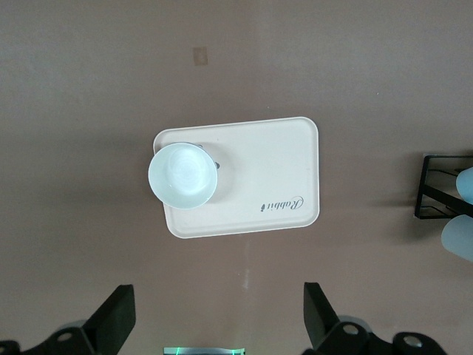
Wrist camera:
the white bowl at (182, 169) real width:
4.7 inches
the white bowl at (182, 169) depth value:
21.0 inches
